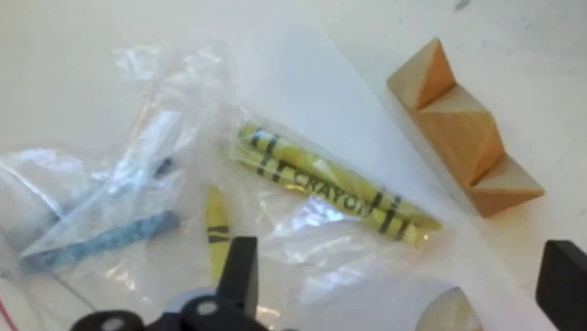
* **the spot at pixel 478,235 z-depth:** 20cm
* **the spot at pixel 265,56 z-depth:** 21cm
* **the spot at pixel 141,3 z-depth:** 22cm
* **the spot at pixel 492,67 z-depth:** 20cm
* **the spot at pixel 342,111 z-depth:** 21cm
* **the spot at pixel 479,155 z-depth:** 18cm
